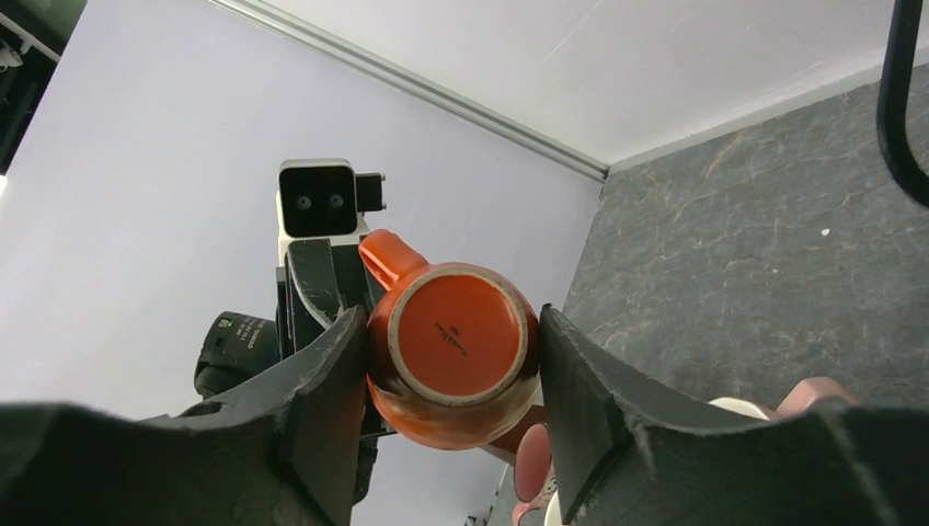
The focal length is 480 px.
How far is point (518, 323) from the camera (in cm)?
13.0
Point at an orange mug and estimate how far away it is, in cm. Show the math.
Location: (452, 323)
Edges: (447, 263), (459, 450)
Apparent size = √((459 - 447)² + (450 - 263)²) = 187 px
Physical size ≈ 5.3 cm
Distance = focal length · physical size / apparent size = 480 · 5.3 / 187 = 13.6 cm
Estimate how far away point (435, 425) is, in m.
0.128
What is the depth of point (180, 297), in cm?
78.4
